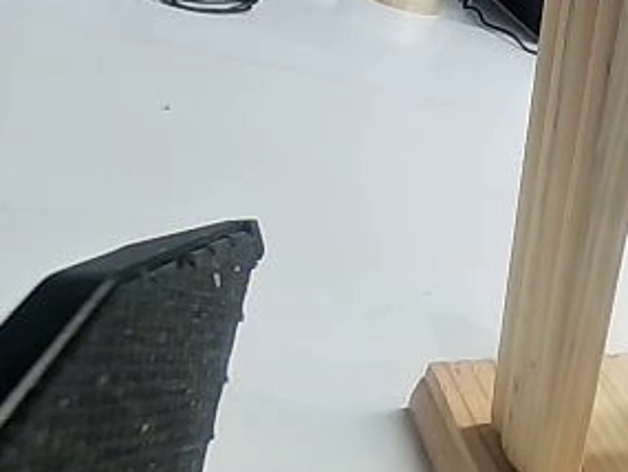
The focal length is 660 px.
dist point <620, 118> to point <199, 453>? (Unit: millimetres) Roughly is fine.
Roughly 124 mm.
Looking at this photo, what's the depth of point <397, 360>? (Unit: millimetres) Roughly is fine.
Roughly 292 mm from the viewpoint.
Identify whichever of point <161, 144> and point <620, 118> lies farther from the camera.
That would be point <161, 144>.
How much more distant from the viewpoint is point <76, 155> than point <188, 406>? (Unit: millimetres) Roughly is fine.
Point <76, 155> is farther by 293 mm.
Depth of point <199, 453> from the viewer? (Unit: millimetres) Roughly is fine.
I'd say 88 mm.
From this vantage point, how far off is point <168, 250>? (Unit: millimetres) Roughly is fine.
Somewhere near 82 mm.
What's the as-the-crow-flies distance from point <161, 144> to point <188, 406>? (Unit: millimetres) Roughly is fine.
Looks like 336 mm.
